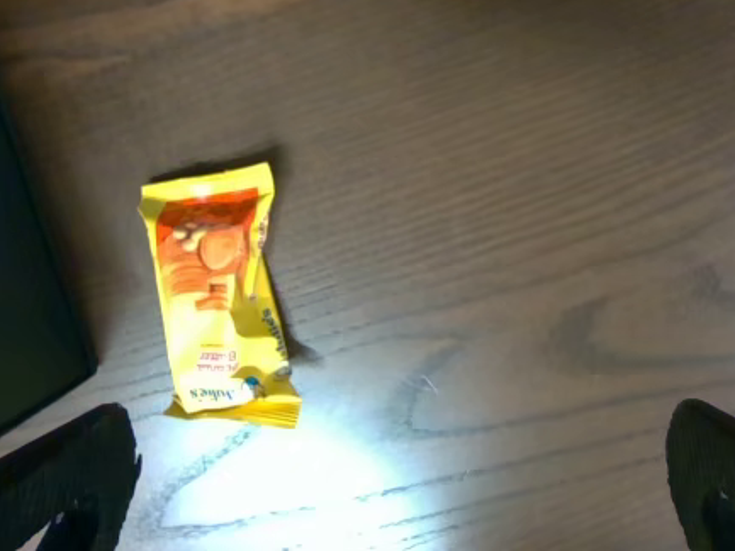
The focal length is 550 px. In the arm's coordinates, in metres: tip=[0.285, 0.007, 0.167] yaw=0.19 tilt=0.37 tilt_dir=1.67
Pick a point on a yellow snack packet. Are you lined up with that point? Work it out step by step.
Yellow snack packet: at (206, 211)
Spot straight below the gripper: (380, 291)
Offset right in the picture ~ -0.079 m
Offset up in the picture ~ 0.040 m
Picture right, in the arm's axes = (cos(yaw), sin(yaw)) = (cos(0.19), sin(0.19)) = (0.982, 0.189)
Picture up, in the arm's axes = (-sin(yaw), cos(yaw)) = (-0.189, 0.982)
Move = offset right * picture right + offset up * picture up = -0.079 * (0.982, 0.189) + 0.040 * (-0.189, 0.982) = (-0.085, 0.024) m
New position = tip + move = (0.285, 0.007) + (-0.085, 0.024) = (0.200, 0.031) m
Distance to move = sqrt((-0.085)**2 + 0.024**2) = 0.088 m
Lined up (within 0.02 m)? 0.088 >= 0.02, so no
